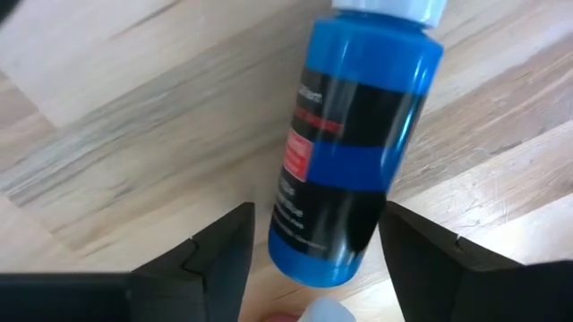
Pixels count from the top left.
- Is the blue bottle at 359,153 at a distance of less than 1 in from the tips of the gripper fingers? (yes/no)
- No
